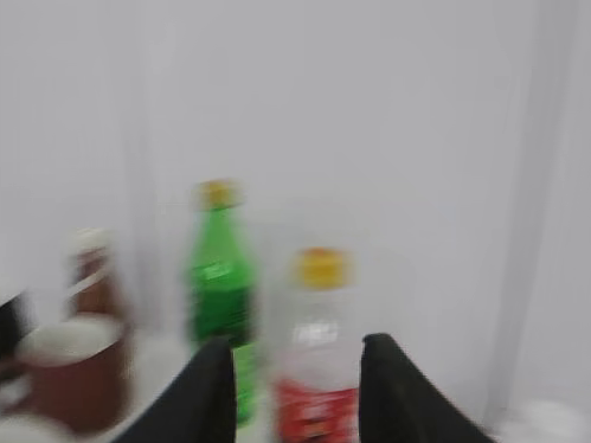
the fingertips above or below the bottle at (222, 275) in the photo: Below.
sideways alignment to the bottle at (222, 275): Left by 5.7 cm.
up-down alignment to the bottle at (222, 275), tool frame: Down by 12.3 cm.
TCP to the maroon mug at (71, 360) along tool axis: 30.0 cm.
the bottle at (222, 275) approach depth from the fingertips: 31.1 cm.
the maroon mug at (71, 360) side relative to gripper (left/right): Left.
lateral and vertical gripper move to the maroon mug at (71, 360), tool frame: Left by 17.9 cm / down by 19.3 cm.
